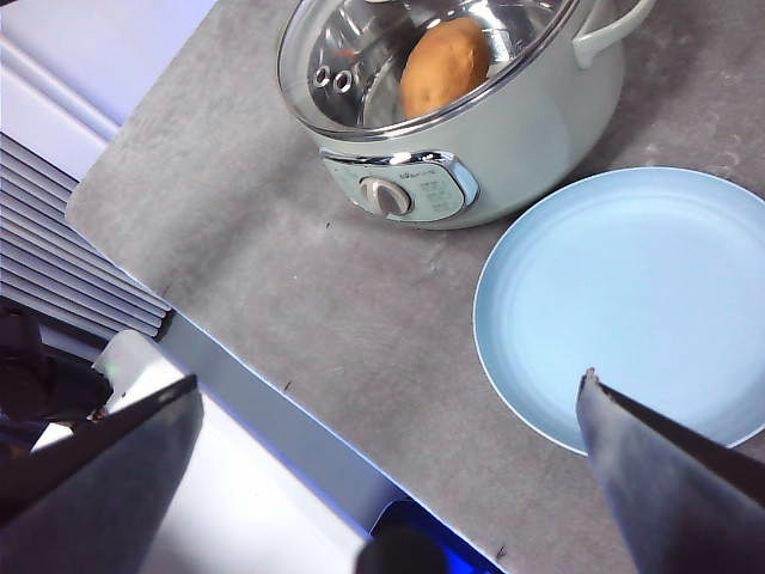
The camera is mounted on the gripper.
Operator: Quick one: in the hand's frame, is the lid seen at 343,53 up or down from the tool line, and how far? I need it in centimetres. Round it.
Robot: up by 9 centimetres
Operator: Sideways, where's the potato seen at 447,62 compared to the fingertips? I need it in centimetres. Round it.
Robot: right by 4 centimetres
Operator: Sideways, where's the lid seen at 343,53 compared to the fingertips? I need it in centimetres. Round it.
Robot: left by 4 centimetres
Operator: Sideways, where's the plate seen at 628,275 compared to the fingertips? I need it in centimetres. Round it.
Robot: right by 16 centimetres
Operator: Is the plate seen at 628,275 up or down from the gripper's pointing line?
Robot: down
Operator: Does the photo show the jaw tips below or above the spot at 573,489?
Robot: above
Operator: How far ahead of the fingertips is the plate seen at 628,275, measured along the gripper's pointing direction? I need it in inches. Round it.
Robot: 9 inches
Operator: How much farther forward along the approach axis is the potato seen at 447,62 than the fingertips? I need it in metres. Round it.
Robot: 0.31 metres
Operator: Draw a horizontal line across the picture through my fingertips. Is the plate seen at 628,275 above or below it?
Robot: above
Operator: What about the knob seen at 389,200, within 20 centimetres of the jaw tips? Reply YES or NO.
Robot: NO
